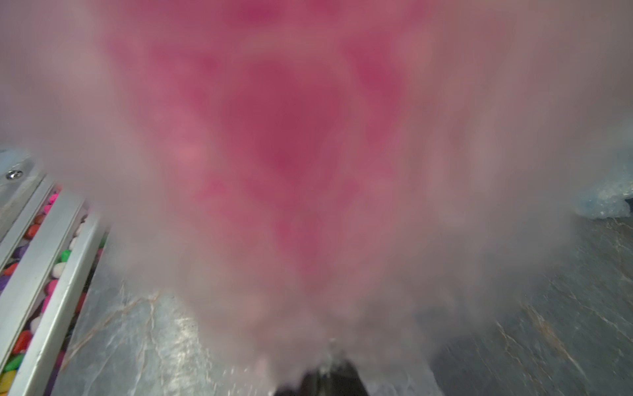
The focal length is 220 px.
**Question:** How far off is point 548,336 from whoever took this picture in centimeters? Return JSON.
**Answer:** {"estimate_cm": 15.0}

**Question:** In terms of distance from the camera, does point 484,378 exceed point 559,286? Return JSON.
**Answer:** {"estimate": false}

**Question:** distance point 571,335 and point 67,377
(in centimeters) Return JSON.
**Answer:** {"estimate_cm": 30.9}

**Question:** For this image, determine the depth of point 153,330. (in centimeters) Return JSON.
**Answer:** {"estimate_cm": 13.5}

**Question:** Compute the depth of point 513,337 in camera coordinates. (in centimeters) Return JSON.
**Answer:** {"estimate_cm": 14.8}

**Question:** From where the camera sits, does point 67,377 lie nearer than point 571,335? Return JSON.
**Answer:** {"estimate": true}

